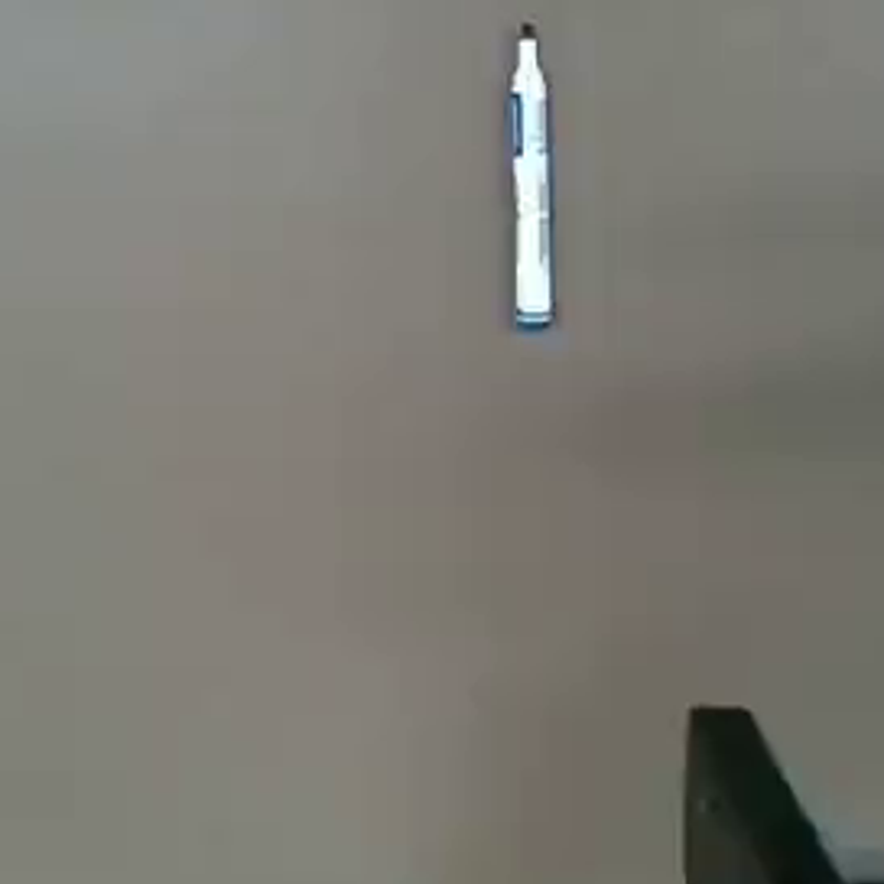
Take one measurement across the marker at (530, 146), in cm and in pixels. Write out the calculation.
Real size ≈ 13.7 cm
Endpoints: (528, 24), (535, 329)
Size in the image = sqrt((535 - 528)^2 + (329 - 24)^2) = 305 px
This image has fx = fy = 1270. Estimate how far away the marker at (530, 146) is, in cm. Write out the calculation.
Distance from the camera = focal length * real size / size in the image = 1270 * 13.7 / 305 = 57.0 cm
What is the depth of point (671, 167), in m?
0.570
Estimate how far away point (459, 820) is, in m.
0.626
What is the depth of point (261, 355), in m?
0.594
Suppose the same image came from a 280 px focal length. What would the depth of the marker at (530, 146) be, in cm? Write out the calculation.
Distance from the camera = focal length * real size / size in the image = 280 * 13.7 / 305 = 12.6 cm
